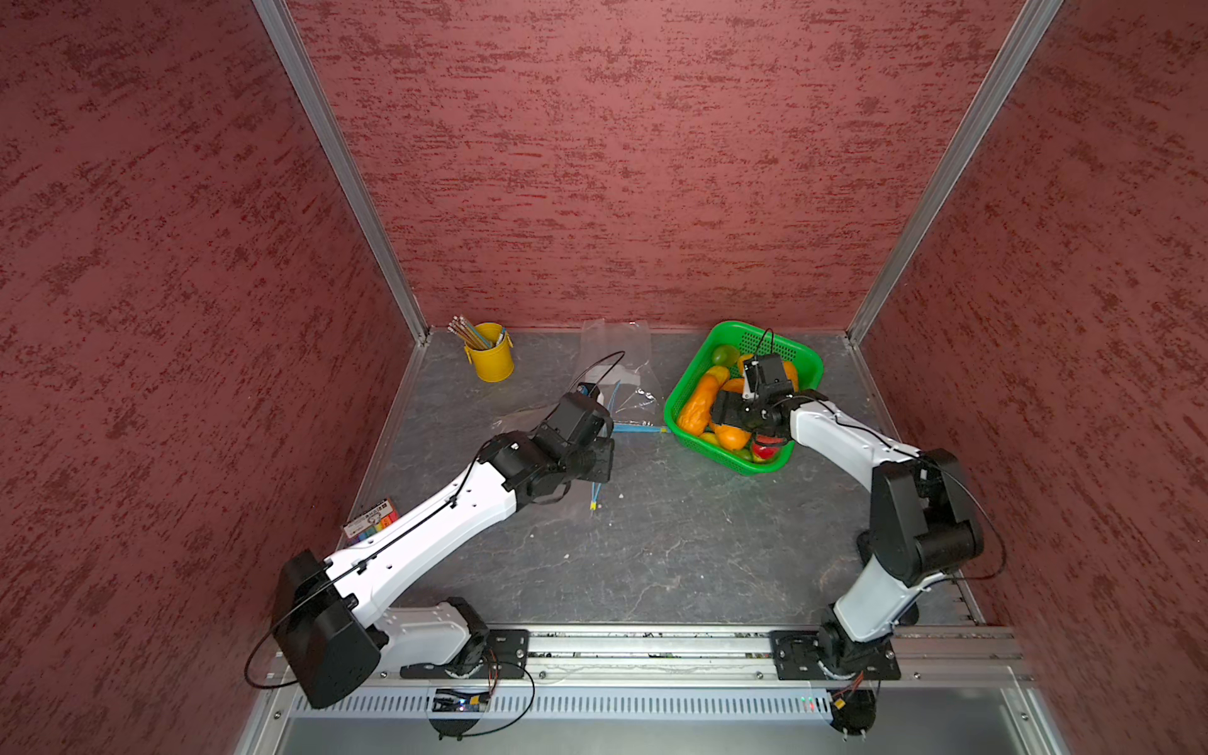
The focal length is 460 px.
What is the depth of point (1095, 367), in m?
0.644
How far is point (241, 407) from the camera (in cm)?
67.9
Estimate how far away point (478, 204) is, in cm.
97.8
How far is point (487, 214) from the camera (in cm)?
99.5
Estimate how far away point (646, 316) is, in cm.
122.4
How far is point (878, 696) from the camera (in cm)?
72.0
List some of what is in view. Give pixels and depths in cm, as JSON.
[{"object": "sticks in yellow cup", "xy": [458, 324], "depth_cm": 99.8}]
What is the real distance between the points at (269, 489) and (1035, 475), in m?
1.235
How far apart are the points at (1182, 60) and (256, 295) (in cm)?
127.6
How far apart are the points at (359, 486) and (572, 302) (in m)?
0.649
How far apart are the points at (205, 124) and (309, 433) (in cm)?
49.9
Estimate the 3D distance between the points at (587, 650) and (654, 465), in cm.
36.8
